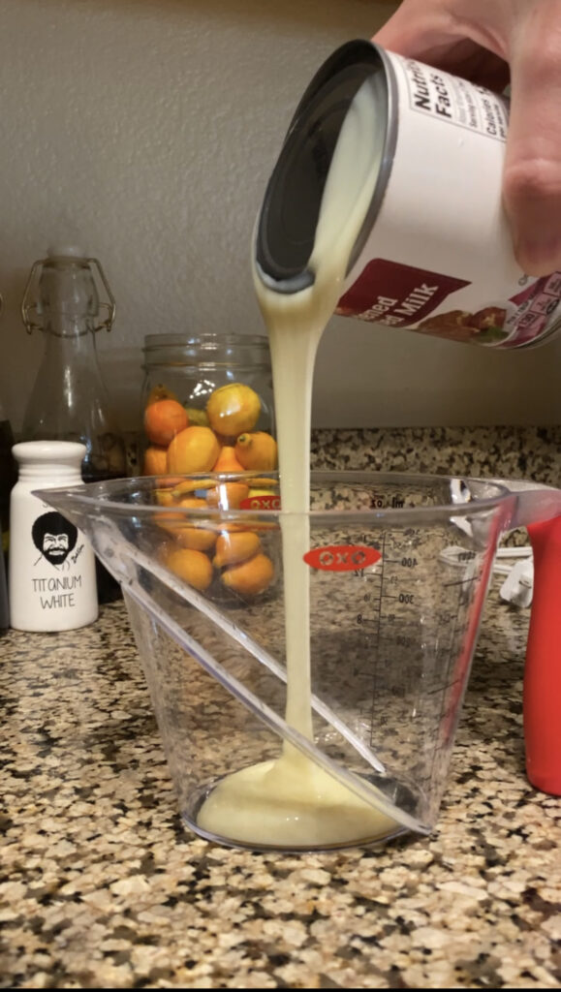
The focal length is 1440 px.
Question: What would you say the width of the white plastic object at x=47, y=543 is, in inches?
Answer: Best guess: 1.3 inches.

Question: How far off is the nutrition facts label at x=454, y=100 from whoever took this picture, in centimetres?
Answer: That's 42.6 centimetres.

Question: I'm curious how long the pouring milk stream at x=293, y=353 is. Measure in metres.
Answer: Maybe 0.223 metres.

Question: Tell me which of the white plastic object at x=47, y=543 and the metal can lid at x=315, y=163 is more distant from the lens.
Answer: The white plastic object is deeper.

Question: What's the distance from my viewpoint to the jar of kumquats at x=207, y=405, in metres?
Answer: The depth is 0.627 metres.

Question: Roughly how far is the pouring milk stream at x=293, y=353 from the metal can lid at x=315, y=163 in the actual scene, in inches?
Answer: I'd say 2.4 inches.

